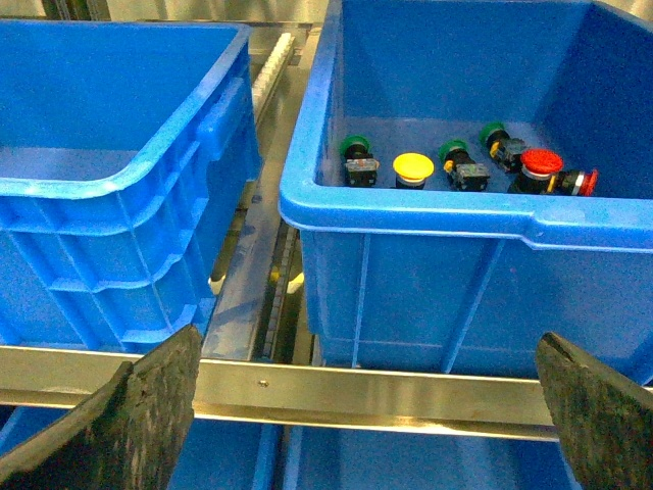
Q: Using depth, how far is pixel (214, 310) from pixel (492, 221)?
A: Just about 9.2 in.
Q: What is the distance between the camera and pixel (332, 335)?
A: It's 10.8 in away.
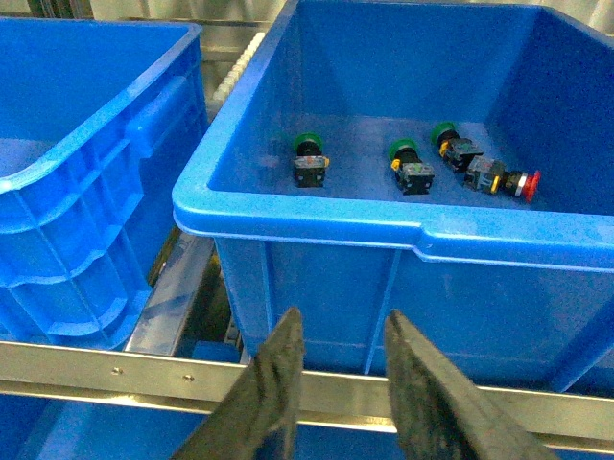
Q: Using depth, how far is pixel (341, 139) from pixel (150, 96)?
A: Just about 12.6 in.
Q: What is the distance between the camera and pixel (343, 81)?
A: It's 23.6 in away.
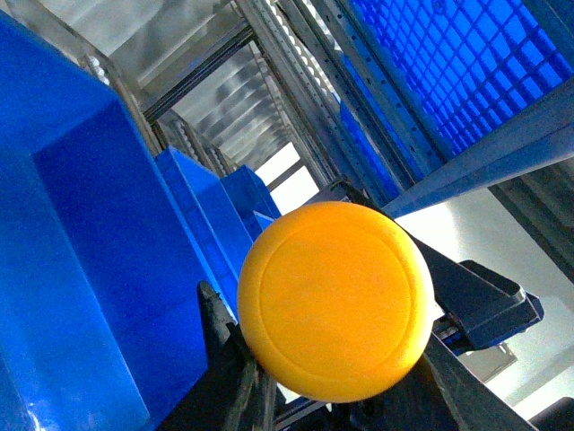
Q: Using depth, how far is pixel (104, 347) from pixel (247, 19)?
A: Just about 32.9 in.
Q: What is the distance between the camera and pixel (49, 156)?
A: It's 19.0 in away.
